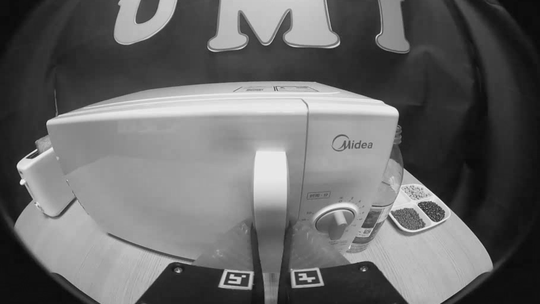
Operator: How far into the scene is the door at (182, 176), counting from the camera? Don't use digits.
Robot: twelve centimetres
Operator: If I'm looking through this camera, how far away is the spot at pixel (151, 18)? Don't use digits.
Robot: thirty-seven centimetres
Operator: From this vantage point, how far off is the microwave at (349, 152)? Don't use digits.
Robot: twelve centimetres
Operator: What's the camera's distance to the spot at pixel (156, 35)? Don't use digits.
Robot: forty centimetres
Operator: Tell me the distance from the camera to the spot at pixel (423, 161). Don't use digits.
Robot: fifty-one centimetres
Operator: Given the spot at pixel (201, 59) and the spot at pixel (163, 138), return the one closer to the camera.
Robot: the spot at pixel (163, 138)
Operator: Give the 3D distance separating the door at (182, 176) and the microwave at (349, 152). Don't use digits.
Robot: eleven centimetres
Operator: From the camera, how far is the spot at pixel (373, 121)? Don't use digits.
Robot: eleven centimetres
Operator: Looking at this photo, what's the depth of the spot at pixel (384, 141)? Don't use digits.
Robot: twelve centimetres
